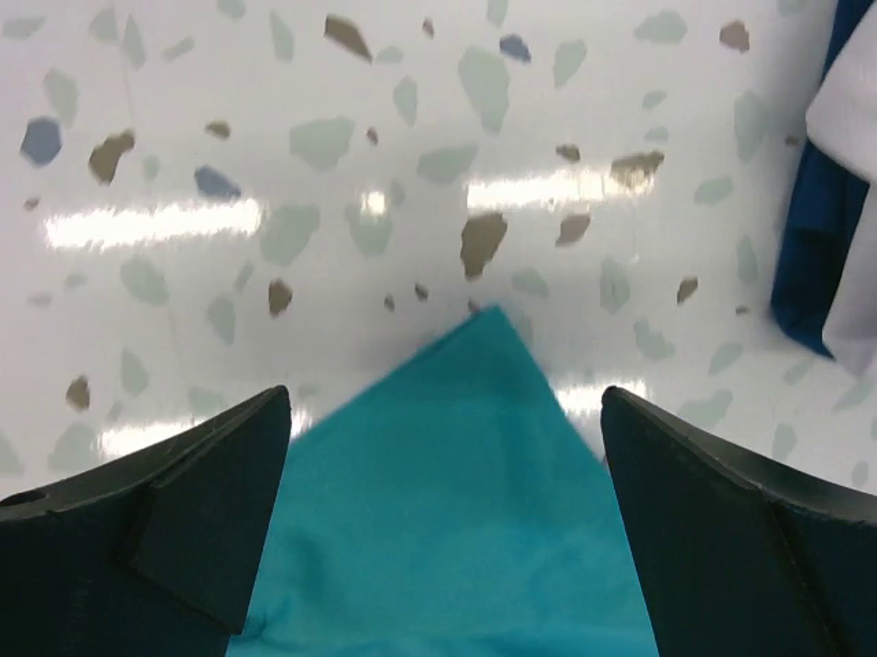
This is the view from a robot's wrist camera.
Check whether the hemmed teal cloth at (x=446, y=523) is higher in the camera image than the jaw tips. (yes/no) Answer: No
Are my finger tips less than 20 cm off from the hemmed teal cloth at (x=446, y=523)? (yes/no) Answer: Yes
